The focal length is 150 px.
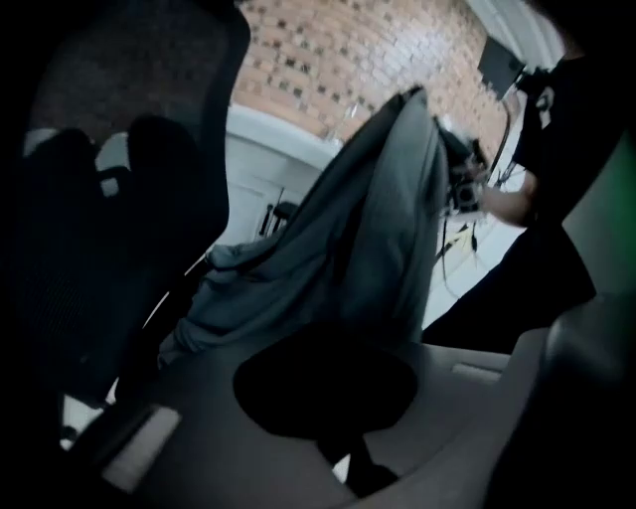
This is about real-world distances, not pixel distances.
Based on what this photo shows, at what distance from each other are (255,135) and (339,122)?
531 mm

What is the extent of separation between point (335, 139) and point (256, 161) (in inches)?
19.36

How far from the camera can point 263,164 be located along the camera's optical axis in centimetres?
34.4

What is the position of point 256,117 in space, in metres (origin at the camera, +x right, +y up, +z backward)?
(-0.128, 0.292, -0.247)

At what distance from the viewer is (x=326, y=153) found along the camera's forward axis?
0.317 metres

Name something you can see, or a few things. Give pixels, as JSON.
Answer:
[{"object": "grey garment", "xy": [382, 230]}]

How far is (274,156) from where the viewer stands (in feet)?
1.095

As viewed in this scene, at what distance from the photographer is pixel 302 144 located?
300mm

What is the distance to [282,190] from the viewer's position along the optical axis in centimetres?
40.8

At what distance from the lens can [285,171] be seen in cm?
37.0

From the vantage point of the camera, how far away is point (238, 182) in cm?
36.4

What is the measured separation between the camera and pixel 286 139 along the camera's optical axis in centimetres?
28.7

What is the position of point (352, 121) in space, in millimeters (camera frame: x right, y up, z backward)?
(179, 651, -596)
